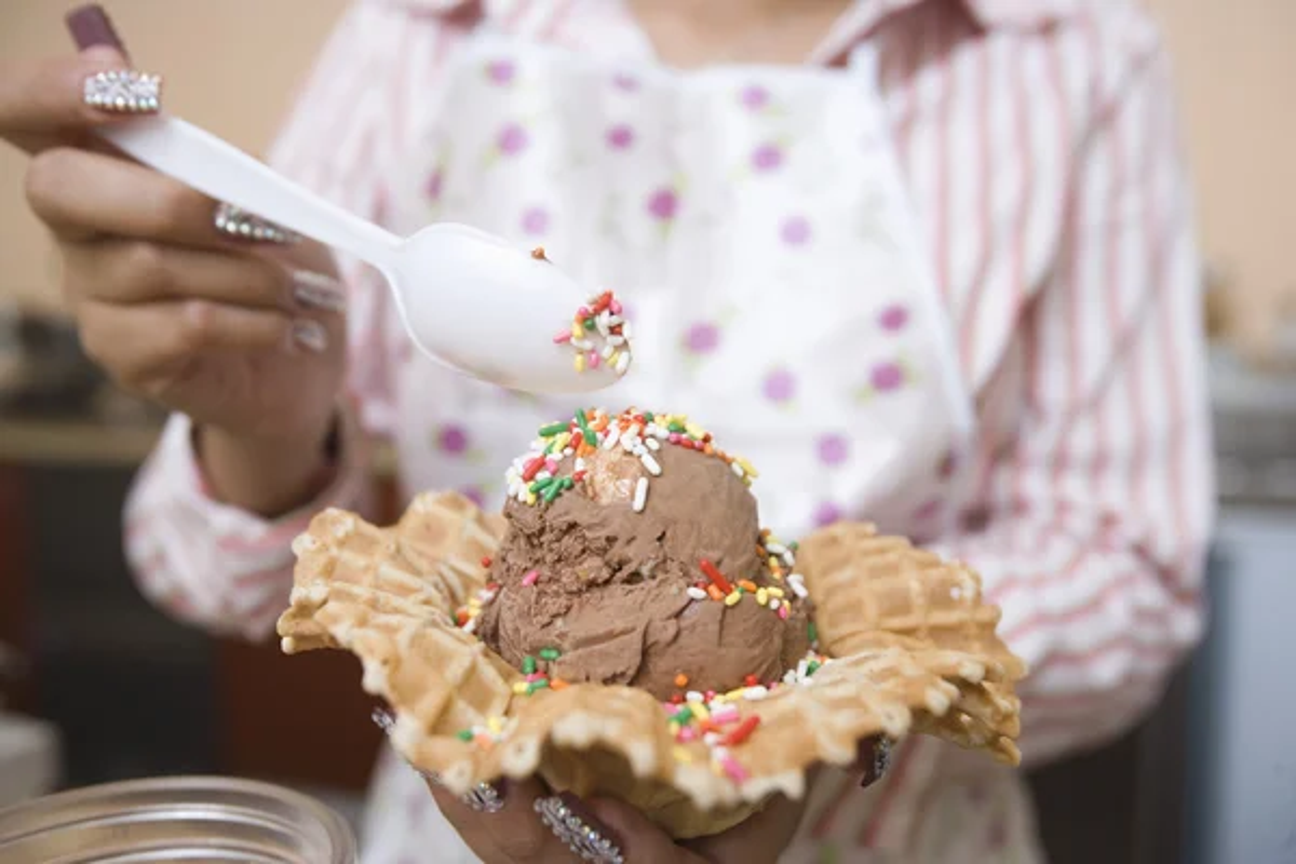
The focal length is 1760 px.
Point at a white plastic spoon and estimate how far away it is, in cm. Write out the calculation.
Position in the image: (420, 271)
Edge pixels: (104, 128), (614, 374)
Size in the image = sqrt((614 - 104)**2 + (374 - 128)**2) = 566 px
Physical size ~ 11.2 cm
Depth = focal length * physical size / size in the image = 1760 * 11.2 / 566 = 34.8 cm
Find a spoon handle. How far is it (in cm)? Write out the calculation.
Position in the image: (249, 184)
Edge pixels: (104, 128), (392, 253)
Size in the image = sqrt((392 - 104)**2 + (253 - 128)**2) = 314 px
Physical size ~ 6.2 cm
Depth = focal length * physical size / size in the image = 1760 * 6.2 / 314 = 34.8 cm
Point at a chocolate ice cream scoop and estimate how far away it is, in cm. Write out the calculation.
Position in the image: (642, 562)
Edge pixels: (513, 497), (806, 644)
Size in the image = sqrt((806 - 513)**2 + (644 - 497)**2) = 328 px
Physical size ~ 6.3 cm
Depth = focal length * physical size / size in the image = 1760 * 6.3 / 328 = 33.8 cm
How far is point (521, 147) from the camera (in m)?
0.464
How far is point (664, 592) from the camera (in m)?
0.334
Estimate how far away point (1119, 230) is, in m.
0.485
